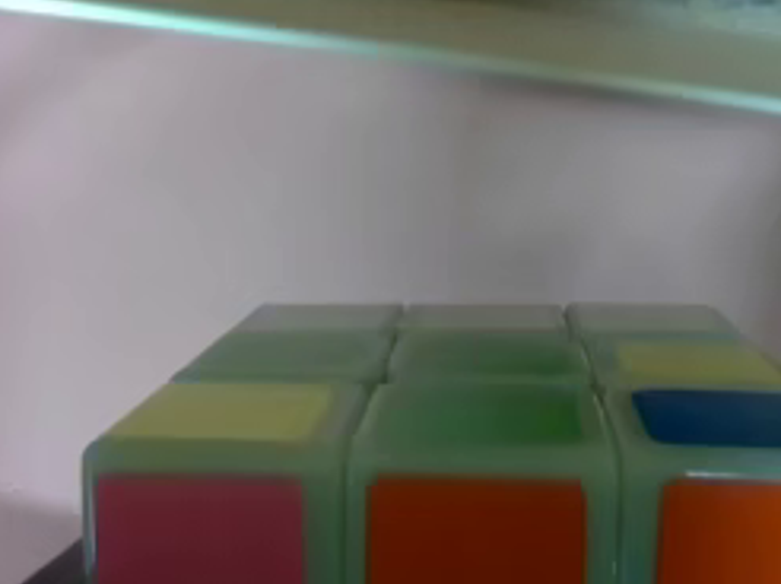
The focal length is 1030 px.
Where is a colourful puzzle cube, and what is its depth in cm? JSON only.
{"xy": [484, 522], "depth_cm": 6.8}
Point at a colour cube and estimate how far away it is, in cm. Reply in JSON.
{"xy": [750, 484], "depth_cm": 6.8}
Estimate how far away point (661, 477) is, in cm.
6.8
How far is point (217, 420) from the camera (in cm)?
7.5
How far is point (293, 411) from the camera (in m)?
0.077
